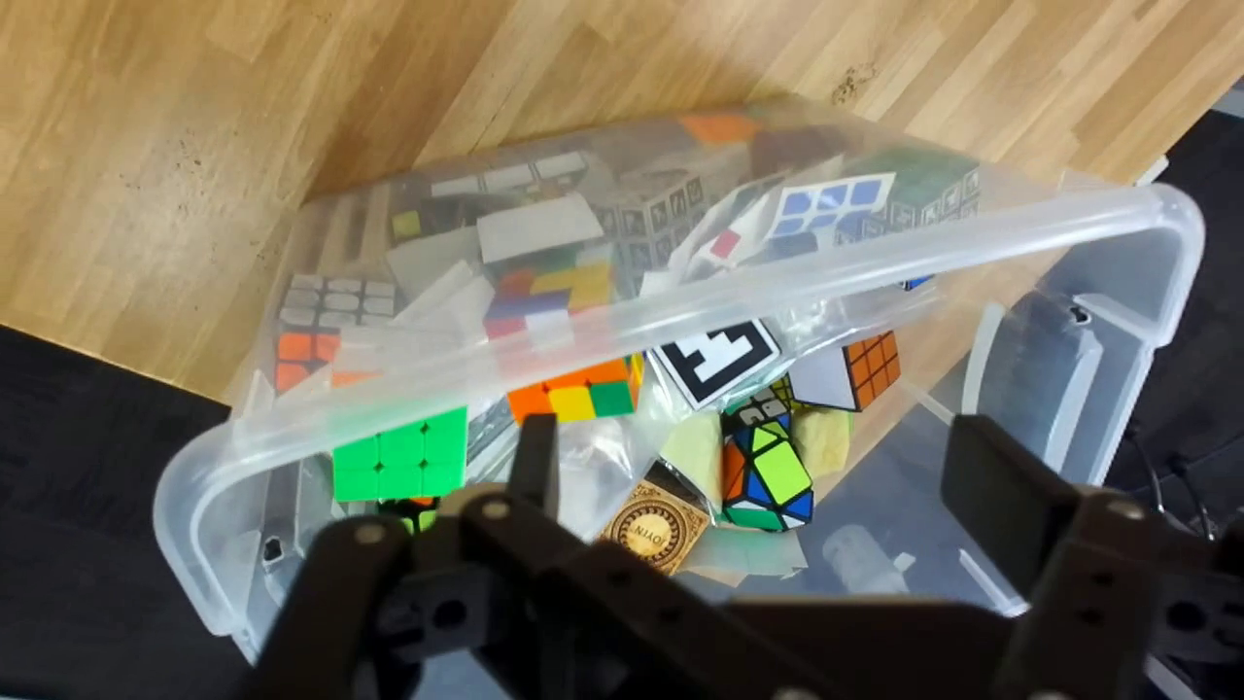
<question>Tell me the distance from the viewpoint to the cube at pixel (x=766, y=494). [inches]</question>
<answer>Roughly 19.0 in.</answer>
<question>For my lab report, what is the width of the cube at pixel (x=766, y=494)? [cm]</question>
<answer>The cube at pixel (x=766, y=494): about 5.9 cm.</answer>
